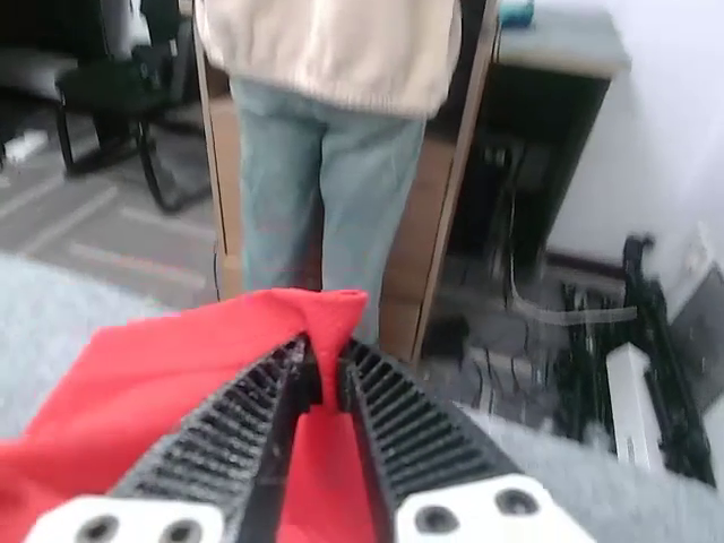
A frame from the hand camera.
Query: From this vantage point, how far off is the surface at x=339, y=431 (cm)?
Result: It's about 13.4 centimeters away.
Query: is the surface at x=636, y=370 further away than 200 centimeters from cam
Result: Nope.
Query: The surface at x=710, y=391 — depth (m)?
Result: Roughly 1.037 meters from the viewpoint.
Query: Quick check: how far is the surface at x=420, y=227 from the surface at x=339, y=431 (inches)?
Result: Best guess: 39.4 inches.
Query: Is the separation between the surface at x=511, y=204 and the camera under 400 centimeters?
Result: Yep.
